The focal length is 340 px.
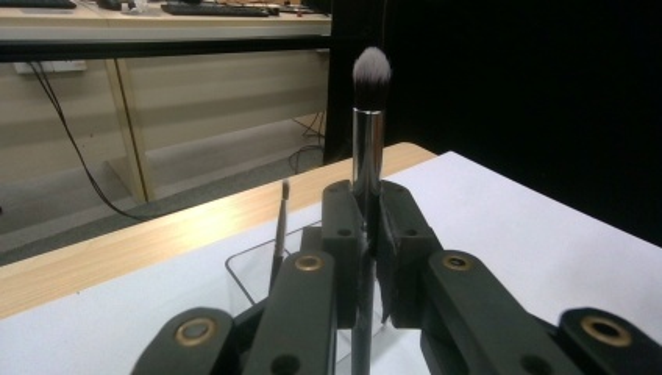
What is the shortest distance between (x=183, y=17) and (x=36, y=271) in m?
1.166

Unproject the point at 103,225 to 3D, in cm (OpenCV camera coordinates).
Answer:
(-92.6, 15.5, 136.8)

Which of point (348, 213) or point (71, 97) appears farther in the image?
point (71, 97)

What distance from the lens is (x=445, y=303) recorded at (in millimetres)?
62

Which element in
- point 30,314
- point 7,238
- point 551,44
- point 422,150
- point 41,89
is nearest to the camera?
point 30,314

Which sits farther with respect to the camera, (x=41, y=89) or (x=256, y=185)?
(x=256, y=185)

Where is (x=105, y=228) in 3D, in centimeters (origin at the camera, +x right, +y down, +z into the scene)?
(-91.3, 16.6, 135.8)

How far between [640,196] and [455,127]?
56.4cm

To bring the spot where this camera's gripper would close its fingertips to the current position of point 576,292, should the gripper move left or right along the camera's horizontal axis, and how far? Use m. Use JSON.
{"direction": "right", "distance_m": 0.260}

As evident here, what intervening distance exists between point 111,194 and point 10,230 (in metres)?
0.360

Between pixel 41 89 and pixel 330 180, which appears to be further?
pixel 41 89

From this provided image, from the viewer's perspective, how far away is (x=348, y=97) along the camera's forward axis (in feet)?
4.786

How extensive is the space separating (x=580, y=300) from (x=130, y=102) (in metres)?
1.423

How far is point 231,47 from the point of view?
1.006 m

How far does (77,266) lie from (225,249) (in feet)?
0.505

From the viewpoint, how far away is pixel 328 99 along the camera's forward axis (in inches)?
55.94

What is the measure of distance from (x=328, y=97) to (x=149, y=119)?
2.370 feet

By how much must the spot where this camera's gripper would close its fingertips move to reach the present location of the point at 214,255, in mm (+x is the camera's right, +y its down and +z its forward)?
(-133, 64, 243)

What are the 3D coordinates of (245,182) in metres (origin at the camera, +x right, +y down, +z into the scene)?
(-0.446, -0.030, 1.767)

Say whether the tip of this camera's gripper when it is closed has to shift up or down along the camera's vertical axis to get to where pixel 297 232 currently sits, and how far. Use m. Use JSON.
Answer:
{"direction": "down", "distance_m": 0.026}

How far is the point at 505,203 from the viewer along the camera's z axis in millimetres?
510

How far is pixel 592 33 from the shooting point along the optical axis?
82.3 cm

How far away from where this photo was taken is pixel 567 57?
87.7cm

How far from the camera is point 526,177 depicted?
1051mm

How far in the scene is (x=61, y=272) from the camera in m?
0.344

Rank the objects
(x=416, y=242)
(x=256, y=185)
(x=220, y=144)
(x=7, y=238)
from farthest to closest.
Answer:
(x=220, y=144), (x=256, y=185), (x=7, y=238), (x=416, y=242)

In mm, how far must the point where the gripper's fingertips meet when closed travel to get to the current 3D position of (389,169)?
504
